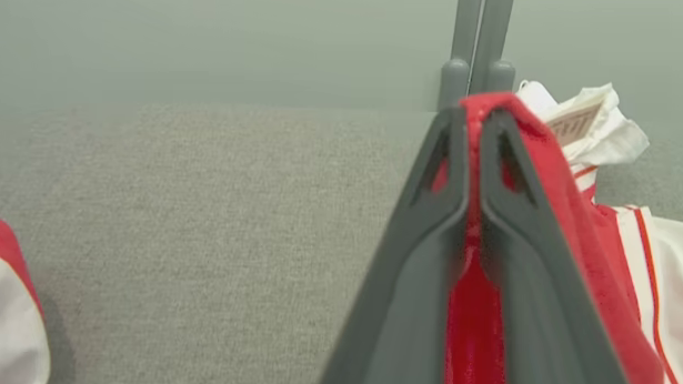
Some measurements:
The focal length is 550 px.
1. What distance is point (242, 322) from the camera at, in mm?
300 mm.
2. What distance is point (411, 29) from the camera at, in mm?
693 mm.
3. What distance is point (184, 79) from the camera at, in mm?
759 mm.
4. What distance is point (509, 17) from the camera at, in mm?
677 mm.
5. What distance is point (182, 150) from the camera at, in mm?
405 mm.
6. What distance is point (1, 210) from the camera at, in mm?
367 mm.
